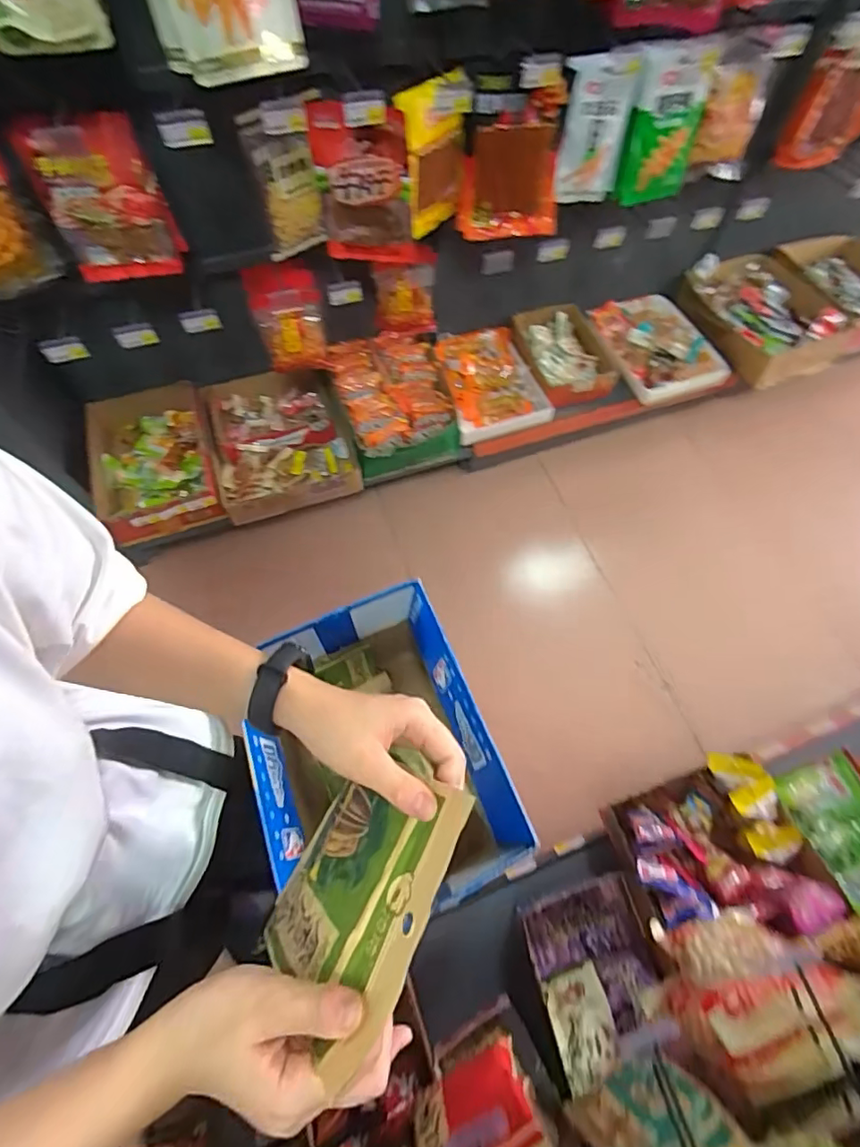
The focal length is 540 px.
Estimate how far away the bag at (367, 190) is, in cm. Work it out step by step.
Endpoints: (350, 97), (380, 263)
Real span: about 30.9 cm
Apparent span = sqrt((380 - 350)^2 + (263 - 97)^2) = 169 px
Distance from the camera = focal length * real span / apparent span = 540 * 30.9 / 169 = 98.7 cm
